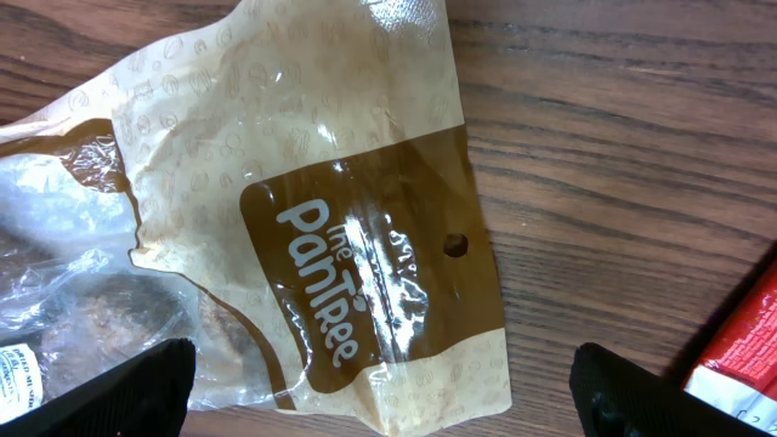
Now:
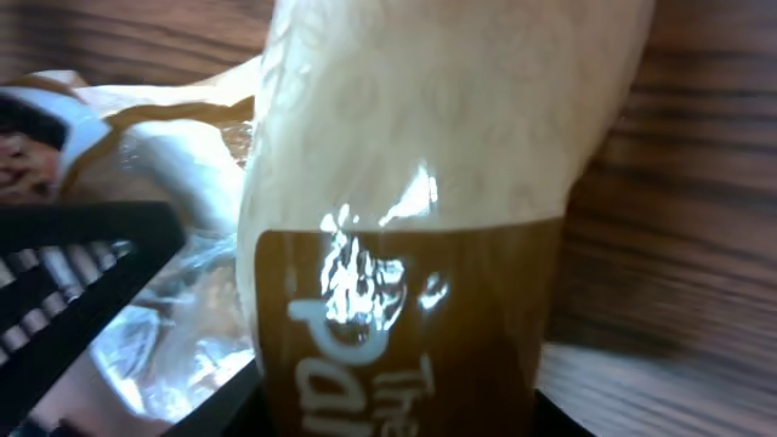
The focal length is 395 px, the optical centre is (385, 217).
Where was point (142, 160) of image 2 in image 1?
out of view
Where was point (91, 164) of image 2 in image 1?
out of view
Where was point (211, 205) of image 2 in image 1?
[36, 210]
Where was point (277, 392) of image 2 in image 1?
on the gripper
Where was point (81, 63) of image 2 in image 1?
out of view
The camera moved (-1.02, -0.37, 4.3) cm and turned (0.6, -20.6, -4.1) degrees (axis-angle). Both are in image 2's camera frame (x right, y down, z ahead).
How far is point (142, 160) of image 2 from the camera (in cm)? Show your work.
Same point in image 1: out of view, so can't triangulate
Depth ≈ 11.6 cm
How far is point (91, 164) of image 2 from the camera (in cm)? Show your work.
Same point in image 1: out of view, so can't triangulate
Depth ≈ 11.7 cm
